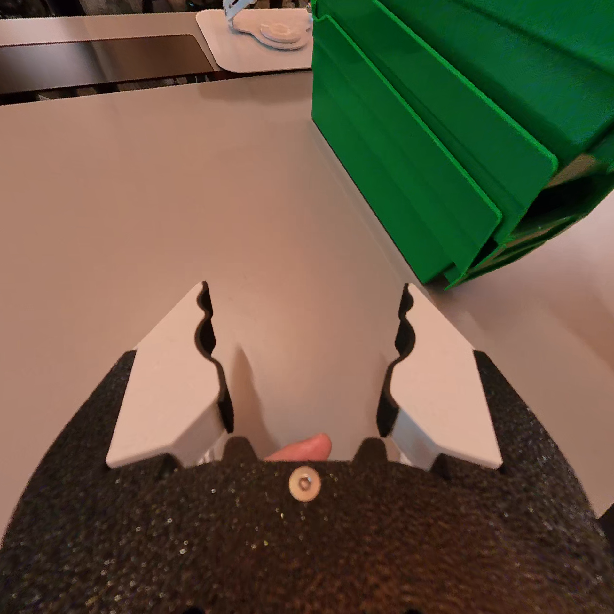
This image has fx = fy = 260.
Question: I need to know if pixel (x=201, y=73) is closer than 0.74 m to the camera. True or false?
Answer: true

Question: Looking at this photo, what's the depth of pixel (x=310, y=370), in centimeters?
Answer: 20.8 cm

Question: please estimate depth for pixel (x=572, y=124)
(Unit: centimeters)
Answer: 12.0 cm

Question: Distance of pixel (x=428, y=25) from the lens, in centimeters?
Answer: 16.2 cm

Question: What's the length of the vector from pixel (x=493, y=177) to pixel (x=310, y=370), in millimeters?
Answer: 177 mm

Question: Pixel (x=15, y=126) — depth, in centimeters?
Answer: 26.7 cm

